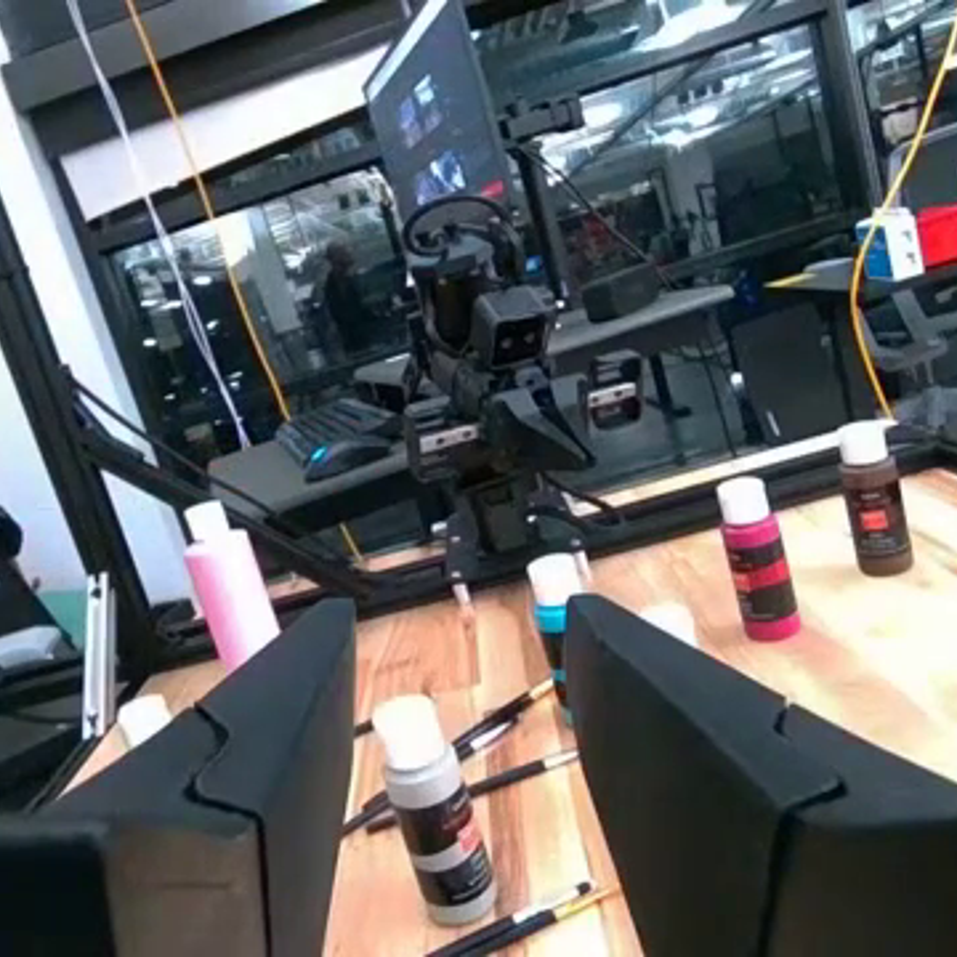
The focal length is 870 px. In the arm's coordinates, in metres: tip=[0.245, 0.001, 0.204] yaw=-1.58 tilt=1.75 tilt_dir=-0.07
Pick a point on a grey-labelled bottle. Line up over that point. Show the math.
Grey-labelled bottle: pixel (426, 798)
Where the gripper would land: below the image
Offset right in the image: about -0.043 m
Offset up in the image: about 0.233 m
Image right, in the arm's axes = (cos(yaw), sin(yaw)) = (cos(-1.58), sin(-1.58)) = (-0.009, -1.000)
Image up, in the arm's axes = (-sin(yaw), cos(yaw)) = (1.000, -0.009)
Move = offset right * image right + offset up * image up = -0.043 * (-0.009, -1.000) + 0.233 * (1.000, -0.009) = (0.233, 0.041) m
New position = tip + move = (0.245, 0.001) + (0.233, 0.041) = (0.478, 0.042) m
Length of the move = sqrt(0.233^2 + 0.041^2) = 0.237 m
Lined up before moving (within 0.02 m)? 0.237 >= 0.02, so no
